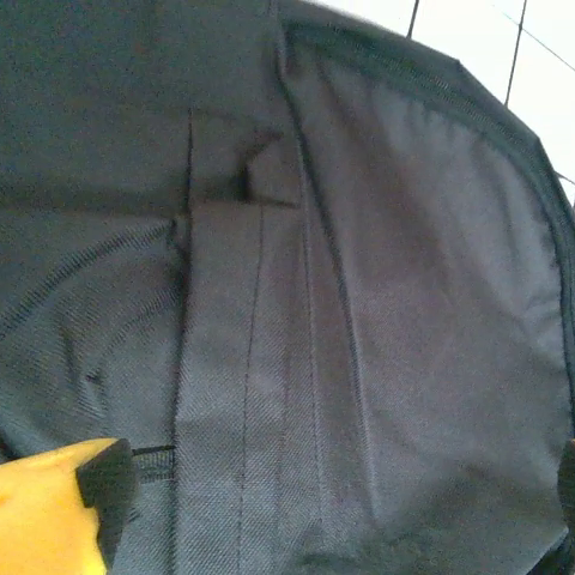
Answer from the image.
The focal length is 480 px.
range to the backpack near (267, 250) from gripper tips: 103mm
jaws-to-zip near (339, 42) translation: 2mm to the left, then 78mm up, then 158mm forward
